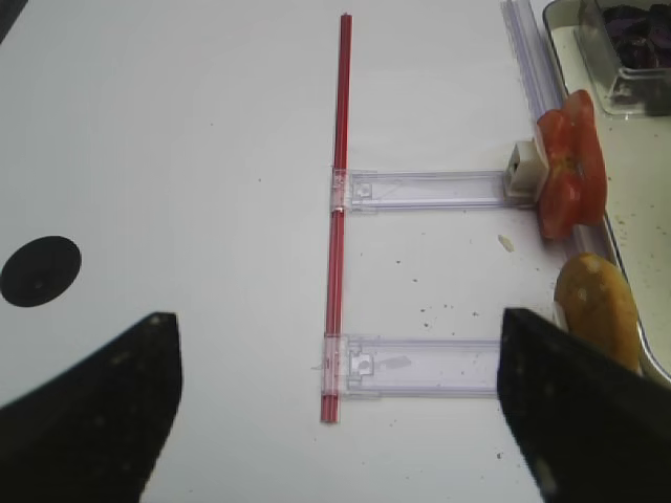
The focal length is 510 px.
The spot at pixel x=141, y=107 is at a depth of 449 mm.
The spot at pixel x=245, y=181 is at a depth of 399 mm.
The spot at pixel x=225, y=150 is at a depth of 417 mm.
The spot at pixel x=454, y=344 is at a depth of 321 mm.
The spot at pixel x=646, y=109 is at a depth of 408 mm.
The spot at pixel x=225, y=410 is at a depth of 307 mm.
